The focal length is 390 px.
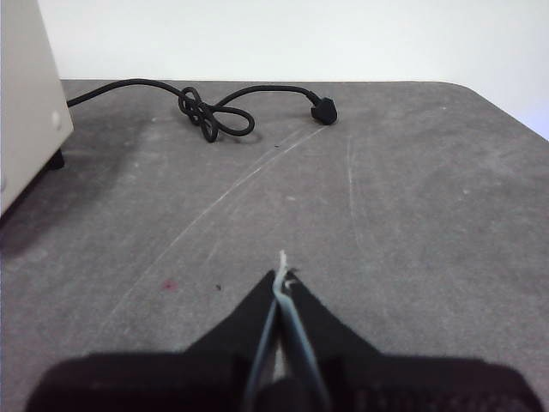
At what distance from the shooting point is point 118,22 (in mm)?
663

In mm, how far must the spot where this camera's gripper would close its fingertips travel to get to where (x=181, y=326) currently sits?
148

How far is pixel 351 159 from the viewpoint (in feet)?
1.54

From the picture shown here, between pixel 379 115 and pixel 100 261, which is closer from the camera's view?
pixel 100 261

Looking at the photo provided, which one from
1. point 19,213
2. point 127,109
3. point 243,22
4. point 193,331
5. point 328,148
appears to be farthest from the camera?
point 243,22

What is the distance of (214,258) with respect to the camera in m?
0.31

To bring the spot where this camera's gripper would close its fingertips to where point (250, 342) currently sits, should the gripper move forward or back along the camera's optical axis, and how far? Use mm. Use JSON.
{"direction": "back", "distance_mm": 52}

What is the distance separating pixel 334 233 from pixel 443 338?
0.12m

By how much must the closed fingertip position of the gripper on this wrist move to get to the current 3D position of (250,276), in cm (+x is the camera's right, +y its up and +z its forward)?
(-2.4, -2.9, 16.2)

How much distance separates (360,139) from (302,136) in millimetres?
78

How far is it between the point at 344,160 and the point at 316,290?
0.714ft

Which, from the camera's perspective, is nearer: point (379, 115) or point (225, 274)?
point (225, 274)

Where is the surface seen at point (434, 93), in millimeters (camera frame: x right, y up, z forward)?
(273, 199, 693)

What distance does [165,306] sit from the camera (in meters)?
0.27

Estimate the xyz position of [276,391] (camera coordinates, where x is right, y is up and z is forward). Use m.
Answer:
(-0.001, -0.051, 0.106)

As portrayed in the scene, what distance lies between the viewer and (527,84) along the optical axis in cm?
75.1

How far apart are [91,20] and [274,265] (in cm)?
59.7

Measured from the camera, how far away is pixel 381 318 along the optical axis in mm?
267

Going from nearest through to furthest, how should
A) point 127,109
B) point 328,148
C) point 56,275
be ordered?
point 56,275
point 328,148
point 127,109

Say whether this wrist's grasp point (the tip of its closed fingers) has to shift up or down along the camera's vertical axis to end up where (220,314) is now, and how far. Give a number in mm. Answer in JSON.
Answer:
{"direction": "down", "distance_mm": 49}

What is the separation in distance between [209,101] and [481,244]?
452mm

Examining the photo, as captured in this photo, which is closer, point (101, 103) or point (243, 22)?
point (101, 103)

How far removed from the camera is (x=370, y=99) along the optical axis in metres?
0.65

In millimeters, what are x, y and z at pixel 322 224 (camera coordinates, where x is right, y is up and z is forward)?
(38, -18, 355)

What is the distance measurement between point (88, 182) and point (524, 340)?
0.41 meters

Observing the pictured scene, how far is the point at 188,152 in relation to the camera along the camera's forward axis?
18.57 inches

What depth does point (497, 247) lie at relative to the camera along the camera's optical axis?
0.33 metres
